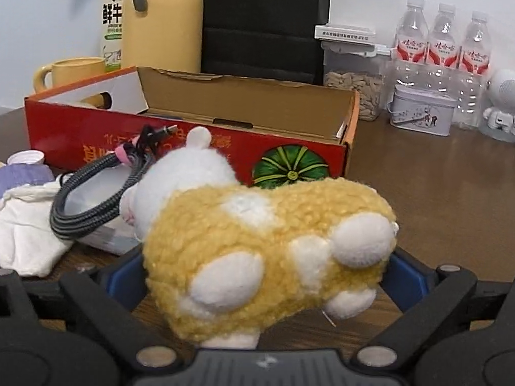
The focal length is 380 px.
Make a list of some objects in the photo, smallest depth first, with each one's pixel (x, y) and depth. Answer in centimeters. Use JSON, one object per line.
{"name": "yellow mug", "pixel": [67, 71], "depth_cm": 52.5}
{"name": "red cardboard box", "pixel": [171, 114], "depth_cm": 54.5}
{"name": "clear plastic water bottle", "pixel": [476, 47], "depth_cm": 59.5}
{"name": "clear plastic food jar", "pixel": [362, 70], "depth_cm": 60.2}
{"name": "clear plastic water bottle", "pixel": [441, 59], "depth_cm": 61.6}

